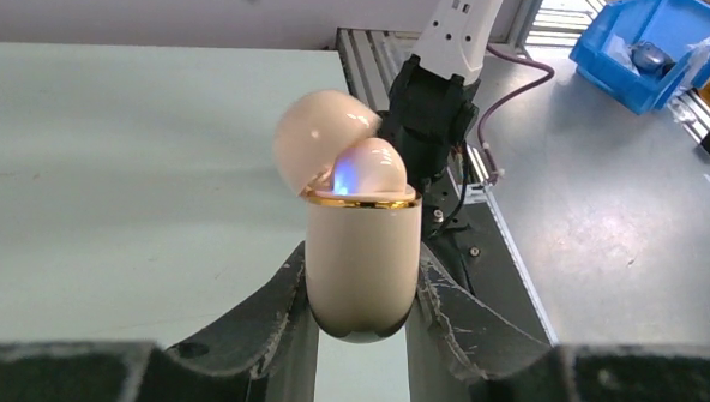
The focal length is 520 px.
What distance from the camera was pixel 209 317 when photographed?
0.463 meters

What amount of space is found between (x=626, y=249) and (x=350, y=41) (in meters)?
0.488

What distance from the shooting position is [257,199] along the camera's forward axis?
22.06 inches

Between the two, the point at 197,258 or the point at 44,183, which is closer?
the point at 197,258

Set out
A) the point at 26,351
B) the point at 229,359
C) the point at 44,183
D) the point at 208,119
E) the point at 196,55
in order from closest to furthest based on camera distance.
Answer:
the point at 26,351, the point at 229,359, the point at 44,183, the point at 208,119, the point at 196,55

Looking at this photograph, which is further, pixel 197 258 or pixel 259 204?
pixel 259 204

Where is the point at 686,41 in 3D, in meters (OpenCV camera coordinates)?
(0.559, -0.269, 0.838)

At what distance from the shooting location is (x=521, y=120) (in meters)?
0.716

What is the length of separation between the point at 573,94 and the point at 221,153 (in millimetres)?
538

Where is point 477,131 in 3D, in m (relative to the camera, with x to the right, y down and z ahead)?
(0.164, -0.093, 0.680)

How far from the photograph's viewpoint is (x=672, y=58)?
85.8cm

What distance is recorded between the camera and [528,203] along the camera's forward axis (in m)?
0.607

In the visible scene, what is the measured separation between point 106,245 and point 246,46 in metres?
0.419

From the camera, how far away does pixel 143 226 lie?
0.518 meters

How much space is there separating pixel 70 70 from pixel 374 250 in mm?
700

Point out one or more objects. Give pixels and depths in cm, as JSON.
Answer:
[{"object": "beige charging case", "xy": [361, 258], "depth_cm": 9.2}, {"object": "pale beige earbud", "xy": [374, 167], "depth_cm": 9.8}]

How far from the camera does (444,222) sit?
552 millimetres

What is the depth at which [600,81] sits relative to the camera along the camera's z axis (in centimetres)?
78.8
